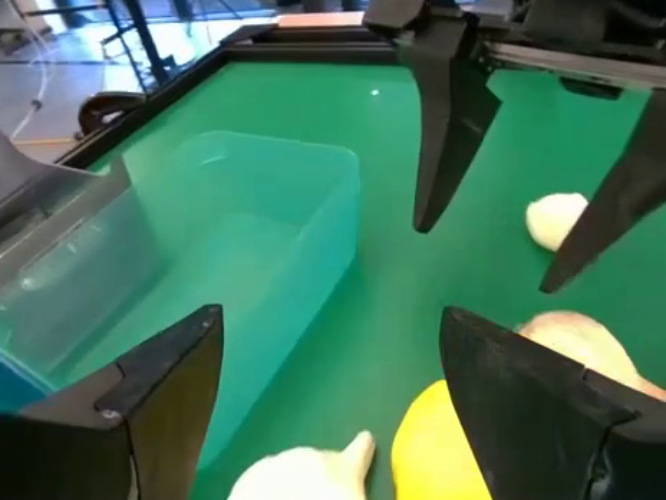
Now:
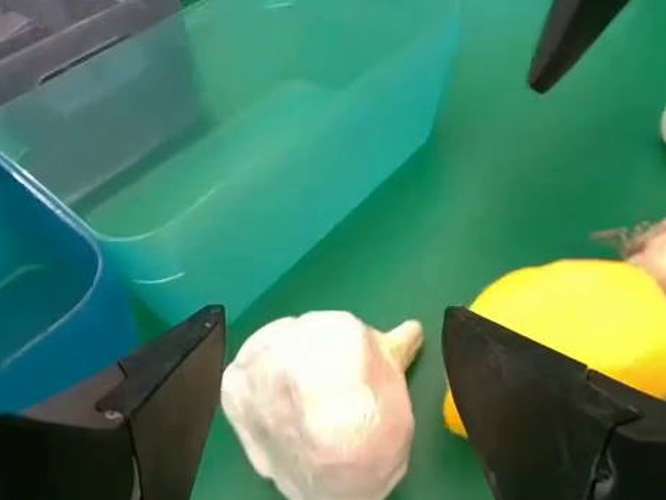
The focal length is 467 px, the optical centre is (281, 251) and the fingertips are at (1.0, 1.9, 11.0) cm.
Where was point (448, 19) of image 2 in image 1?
[350, 178]
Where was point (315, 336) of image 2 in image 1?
[284, 473]
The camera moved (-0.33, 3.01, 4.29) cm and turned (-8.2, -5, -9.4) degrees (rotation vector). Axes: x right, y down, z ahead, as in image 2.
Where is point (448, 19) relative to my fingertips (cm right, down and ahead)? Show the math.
Same point in image 1: (350, 178)
Lens distortion: small
With the camera's turn undone = (350, 178) rotated by (8.2, 5, 9.4) degrees = (412, 122)
Parallax in y = 122 - 19 = 103 px
Pixels from centre = 122 - 251 = -129 px
Depth = (focal length × move down - pixels from centre × move ahead) / parallax = (467 × 3.01 - (-129) × 4.29) / 103 = (1405.67 - (-553.41)) / 103 = 1959.08 / 103 = 19.0 cm
Right of the camera ≈ 6.9 cm
Down from the camera ≈ -9.6 cm
Offset = (right, down, depth) - fingertips = (6.9, -9.6, 19.0) - (1.0, 1.9, 11.0) = (5.9, -11.5, 8.0) cm
Between the fingers? no
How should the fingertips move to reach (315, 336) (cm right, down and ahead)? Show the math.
Same point in image 1: (284, 473)
Lens distortion: small
With the camera's turn undone = (284, 473) rotated by (8.2, 5, 9.4) degrees = (294, 397)
Parallax in y = 397 - 336 = 61 px
Pixels from centre = 397 - 251 = 146 px
Depth = (focal length × move down - pixels from centre × move ahead) / parallax = (467 × 3.01 - 146 × 4.29) / 61 = (1405.67 - 626.34) / 61 = 779.33 / 61 = 12.8 cm
Right of the camera = (x - centre x) × depth / focal length = (315 - 281) × 12.8 / 467 = 0.9 cm
Down from the camera = (y - centre y) × depth / focal length = (336 - 251) × 12.8 / 467 = 2.3 cm
Offset = (right, down, depth) - fingertips = (0.9, 2.3, 12.8) - (1.0, 1.9, 11.0) = (-0.1, 0.4, 1.8) cm
Between the fingers? no
